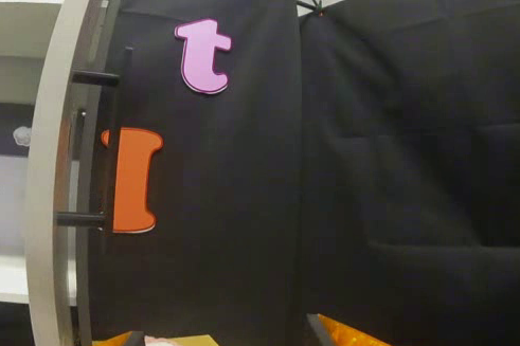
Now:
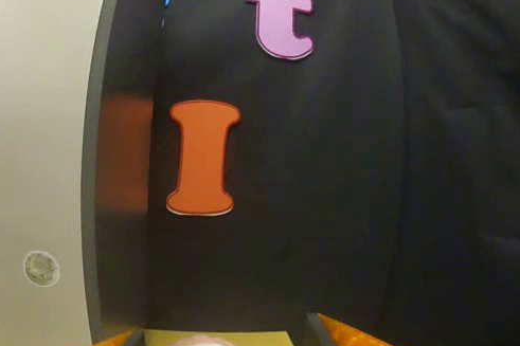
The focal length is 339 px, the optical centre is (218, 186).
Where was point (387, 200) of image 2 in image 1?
[286, 216]
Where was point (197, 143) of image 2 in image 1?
[125, 167]
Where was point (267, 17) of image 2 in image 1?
[192, 54]
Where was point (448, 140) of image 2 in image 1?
[340, 164]
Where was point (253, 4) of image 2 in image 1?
[181, 41]
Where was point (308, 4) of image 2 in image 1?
[228, 43]
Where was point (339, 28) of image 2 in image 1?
[252, 65]
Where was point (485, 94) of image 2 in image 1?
[376, 127]
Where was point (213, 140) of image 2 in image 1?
[139, 164]
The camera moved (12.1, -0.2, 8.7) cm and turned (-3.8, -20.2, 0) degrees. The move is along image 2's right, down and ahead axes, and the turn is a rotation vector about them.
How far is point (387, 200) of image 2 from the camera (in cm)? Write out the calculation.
In image 1: (286, 216)
Lens distortion: too large to triangulate
Depth by eye ≈ 92.4 cm
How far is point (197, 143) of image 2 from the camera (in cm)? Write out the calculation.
In image 1: (125, 167)
Lens distortion: too large to triangulate
Depth by eye ≈ 84.0 cm
